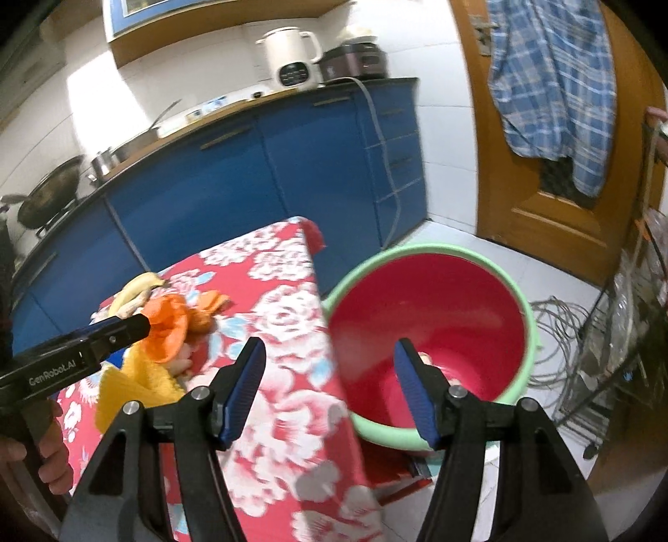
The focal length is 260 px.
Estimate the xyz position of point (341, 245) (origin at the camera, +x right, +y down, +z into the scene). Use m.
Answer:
(0.035, -0.121, 1.011)

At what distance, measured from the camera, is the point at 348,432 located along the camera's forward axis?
0.540 feet

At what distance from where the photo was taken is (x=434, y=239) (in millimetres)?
1218

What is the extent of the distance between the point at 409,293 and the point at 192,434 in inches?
13.51

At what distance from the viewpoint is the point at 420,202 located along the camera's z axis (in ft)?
4.054

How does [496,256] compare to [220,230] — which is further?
[496,256]

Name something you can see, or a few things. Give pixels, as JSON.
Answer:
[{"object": "crumpled tissue", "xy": [424, 359]}]

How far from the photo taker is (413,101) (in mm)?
941

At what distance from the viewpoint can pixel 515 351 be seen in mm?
219

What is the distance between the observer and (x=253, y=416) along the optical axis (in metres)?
0.189

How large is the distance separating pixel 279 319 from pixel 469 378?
0.337 meters

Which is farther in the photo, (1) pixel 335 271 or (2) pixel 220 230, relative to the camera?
(1) pixel 335 271

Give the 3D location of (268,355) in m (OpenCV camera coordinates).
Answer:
(-0.063, 0.078, 0.239)

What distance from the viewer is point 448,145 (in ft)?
3.223

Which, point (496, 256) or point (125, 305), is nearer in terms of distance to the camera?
point (125, 305)

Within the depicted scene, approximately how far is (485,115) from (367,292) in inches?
36.84

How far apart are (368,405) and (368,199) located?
821mm

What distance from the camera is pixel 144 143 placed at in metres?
0.608
